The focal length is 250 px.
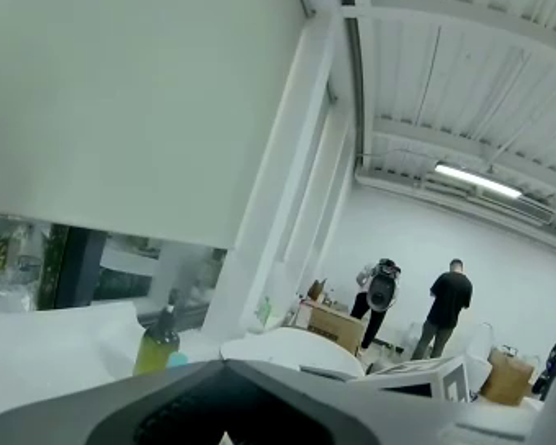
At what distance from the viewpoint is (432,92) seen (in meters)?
2.224

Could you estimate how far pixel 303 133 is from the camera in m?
1.330

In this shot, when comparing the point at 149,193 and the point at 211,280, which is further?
the point at 211,280

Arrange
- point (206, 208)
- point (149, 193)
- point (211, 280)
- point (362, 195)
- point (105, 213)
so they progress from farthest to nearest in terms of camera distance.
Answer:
1. point (362, 195)
2. point (211, 280)
3. point (206, 208)
4. point (149, 193)
5. point (105, 213)

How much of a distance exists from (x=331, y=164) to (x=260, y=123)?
127.8cm

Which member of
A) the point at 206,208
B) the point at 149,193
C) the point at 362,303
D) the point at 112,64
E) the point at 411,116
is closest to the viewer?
the point at 112,64

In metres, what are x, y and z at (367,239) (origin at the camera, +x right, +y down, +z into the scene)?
(1.461, 0.267, 4.040)

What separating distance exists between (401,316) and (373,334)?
1.026 meters

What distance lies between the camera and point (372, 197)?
412.6cm

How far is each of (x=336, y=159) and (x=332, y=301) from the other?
1.749 meters

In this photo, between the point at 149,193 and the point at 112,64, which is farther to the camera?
the point at 149,193

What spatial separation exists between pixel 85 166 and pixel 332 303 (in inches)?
117.97

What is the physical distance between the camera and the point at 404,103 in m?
2.560

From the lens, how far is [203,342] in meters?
1.171

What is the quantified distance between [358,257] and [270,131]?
321.3 cm

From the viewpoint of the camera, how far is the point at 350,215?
4.147 m

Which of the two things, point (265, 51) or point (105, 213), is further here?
point (265, 51)

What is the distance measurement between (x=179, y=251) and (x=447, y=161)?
366.3 centimetres

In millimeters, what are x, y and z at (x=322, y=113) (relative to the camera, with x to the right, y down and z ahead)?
(437, -1004, 2242)

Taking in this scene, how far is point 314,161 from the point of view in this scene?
7.681 feet

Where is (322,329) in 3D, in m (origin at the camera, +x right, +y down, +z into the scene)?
(0.386, 0.858, 1.918)

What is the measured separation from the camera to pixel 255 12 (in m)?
0.889

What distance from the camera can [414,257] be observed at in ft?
12.708
